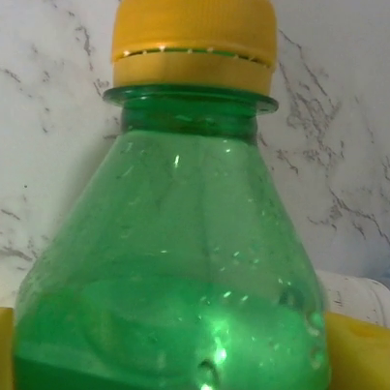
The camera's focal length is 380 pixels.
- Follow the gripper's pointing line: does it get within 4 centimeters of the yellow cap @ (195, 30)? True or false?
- false
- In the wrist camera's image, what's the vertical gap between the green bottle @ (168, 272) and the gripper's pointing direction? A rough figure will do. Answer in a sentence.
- In the eye-in-hand camera, the up/down gap between the gripper's aim and the green bottle @ (168, 272) is 3 centimeters up.
